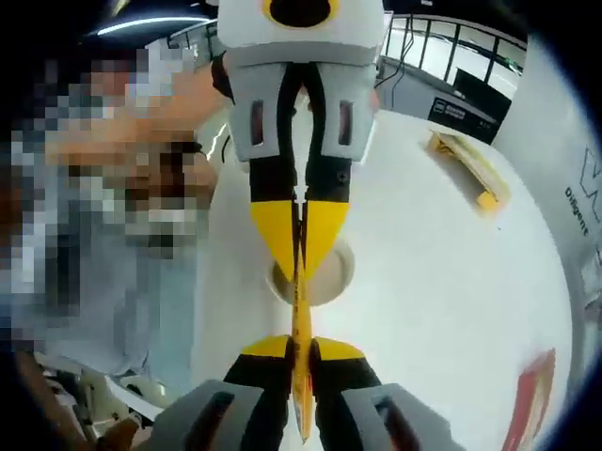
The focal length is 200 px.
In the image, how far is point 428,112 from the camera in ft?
4.661

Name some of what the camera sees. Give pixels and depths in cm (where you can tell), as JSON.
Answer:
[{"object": "flat yellow box", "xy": [466, 162]}, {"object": "white cup", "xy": [334, 274]}, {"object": "coffee pouch", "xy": [301, 315], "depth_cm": 10.8}]

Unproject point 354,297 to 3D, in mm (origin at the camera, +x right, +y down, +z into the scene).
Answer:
(61, 63, 225)

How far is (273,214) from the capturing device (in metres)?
0.098

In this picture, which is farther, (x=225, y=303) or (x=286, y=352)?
(x=225, y=303)

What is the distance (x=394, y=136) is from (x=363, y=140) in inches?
17.50

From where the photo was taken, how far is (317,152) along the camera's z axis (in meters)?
0.091

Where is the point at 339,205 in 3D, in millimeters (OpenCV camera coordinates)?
(18, -20, 98)

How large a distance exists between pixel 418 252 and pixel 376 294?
0.317ft

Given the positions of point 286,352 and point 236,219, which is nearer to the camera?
point 286,352

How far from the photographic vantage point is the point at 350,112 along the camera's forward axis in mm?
83

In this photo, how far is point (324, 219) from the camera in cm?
10.1

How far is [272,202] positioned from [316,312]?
6.24 inches

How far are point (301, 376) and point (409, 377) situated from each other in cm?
17.2

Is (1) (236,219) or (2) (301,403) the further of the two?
(1) (236,219)

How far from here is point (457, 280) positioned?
23.2 centimetres

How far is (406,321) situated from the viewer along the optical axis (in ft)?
0.684

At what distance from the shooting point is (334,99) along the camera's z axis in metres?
0.080
